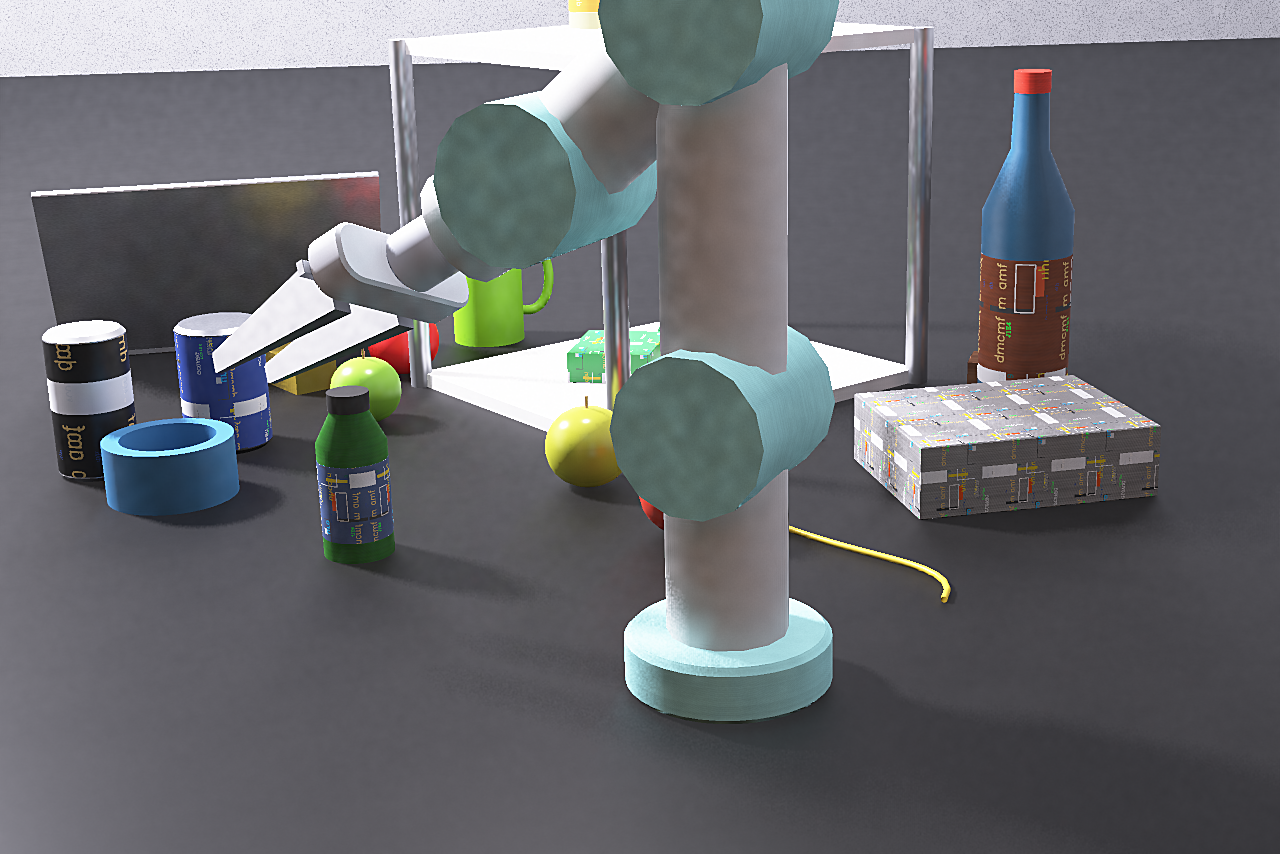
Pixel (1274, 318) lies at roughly 1.9 metres from the camera.
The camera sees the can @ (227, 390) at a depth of 1.5 metres.
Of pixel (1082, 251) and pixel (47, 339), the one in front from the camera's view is pixel (47, 339).
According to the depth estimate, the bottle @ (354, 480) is 1.2 metres from the camera.
